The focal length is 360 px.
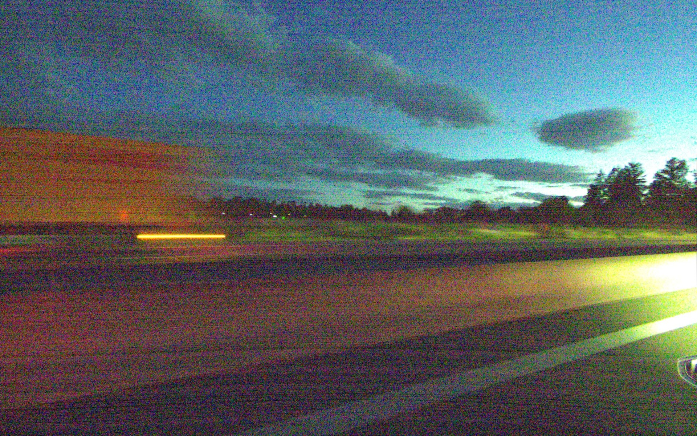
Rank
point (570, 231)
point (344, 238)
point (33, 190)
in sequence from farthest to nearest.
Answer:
point (570, 231) > point (344, 238) > point (33, 190)

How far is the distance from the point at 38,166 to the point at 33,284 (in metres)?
9.75

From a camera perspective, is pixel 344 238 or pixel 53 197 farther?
pixel 344 238

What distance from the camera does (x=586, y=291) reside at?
21.8ft

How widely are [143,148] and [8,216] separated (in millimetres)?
4380

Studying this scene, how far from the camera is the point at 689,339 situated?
4758 millimetres

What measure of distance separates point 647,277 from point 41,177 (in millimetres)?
17204

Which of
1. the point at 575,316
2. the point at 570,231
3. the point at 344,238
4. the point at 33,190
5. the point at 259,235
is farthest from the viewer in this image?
the point at 570,231

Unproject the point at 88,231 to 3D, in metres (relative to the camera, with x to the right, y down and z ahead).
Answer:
(-9.30, 0.38, 12.62)

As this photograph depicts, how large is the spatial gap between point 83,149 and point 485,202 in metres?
45.6

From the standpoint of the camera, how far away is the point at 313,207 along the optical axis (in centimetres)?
3776

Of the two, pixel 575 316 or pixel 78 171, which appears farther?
pixel 78 171

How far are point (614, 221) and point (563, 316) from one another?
6834 cm

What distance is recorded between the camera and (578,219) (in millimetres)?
58597

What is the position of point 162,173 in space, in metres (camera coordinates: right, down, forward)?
(-7.04, -1.69, 13.30)

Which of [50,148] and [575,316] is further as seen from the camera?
[50,148]

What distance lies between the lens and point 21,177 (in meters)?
11.3

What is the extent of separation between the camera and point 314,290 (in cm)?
403

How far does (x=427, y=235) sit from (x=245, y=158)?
18.5 meters

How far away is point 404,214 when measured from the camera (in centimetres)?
4209

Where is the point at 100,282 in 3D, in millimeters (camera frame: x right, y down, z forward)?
(-3322, 782, 4745)

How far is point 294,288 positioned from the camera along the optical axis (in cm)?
392

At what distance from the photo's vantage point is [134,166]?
42.1ft
